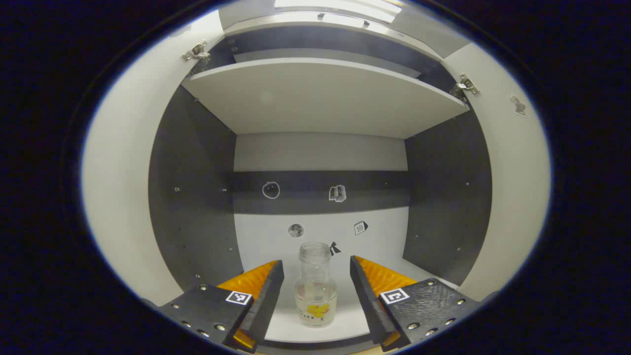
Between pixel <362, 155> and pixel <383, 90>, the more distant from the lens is pixel <362, 155>.
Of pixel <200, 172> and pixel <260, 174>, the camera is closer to pixel <200, 172>.
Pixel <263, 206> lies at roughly 382mm from the camera.
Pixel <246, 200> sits 378mm from the camera.
